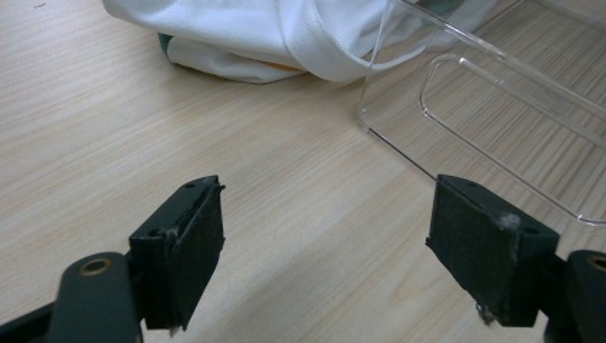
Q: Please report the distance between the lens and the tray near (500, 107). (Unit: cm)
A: 21.1 centimetres
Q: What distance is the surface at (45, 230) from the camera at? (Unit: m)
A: 0.144 metres
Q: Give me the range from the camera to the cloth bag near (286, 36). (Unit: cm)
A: 17.2 centimetres
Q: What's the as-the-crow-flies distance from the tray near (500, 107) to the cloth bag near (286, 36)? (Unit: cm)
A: 15.3 centimetres
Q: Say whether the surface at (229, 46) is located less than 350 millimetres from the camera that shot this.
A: Yep
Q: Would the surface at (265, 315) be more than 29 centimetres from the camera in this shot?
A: Nope
